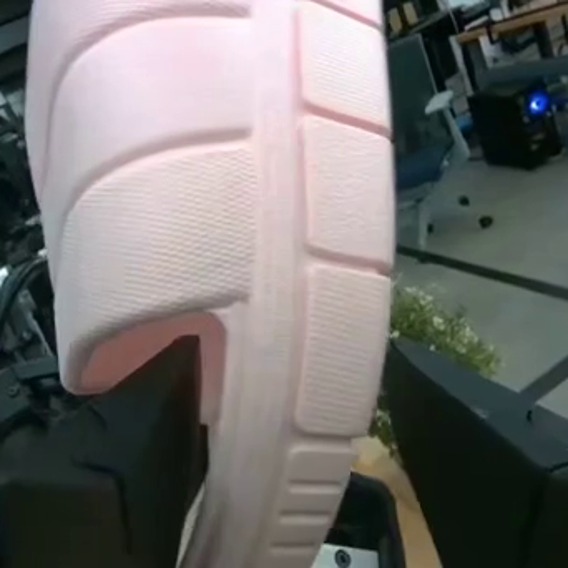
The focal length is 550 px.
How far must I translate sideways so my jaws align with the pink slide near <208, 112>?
0.7 in to the left
